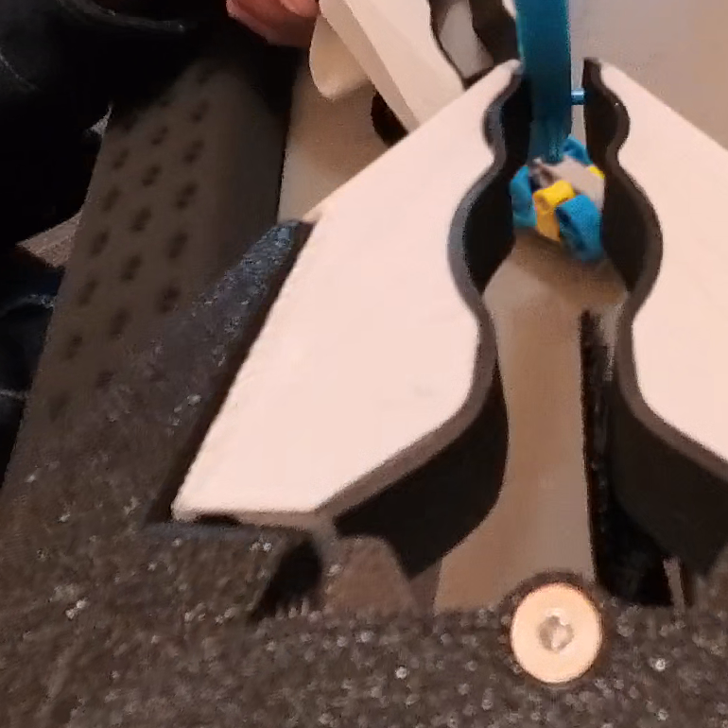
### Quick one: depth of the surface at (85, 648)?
The camera is 0.069 m from the surface at (85, 648).

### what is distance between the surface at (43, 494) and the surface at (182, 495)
That's roughly 0.012 m.

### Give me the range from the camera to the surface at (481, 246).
0.099 m, roughly.

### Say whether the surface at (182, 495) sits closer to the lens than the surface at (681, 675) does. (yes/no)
no

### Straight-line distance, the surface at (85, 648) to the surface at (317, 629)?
Approximately 0.018 m.

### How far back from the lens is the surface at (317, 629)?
I'd say 0.061 m.

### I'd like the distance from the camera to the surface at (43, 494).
About 0.079 m.

